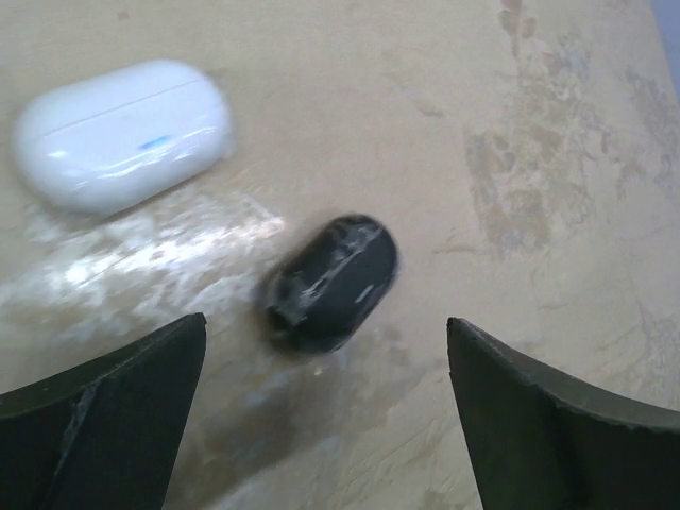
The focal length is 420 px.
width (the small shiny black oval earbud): 1.5 inches
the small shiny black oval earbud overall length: 2.5 inches
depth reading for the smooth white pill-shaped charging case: 4.9 inches
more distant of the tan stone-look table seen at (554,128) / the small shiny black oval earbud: the tan stone-look table
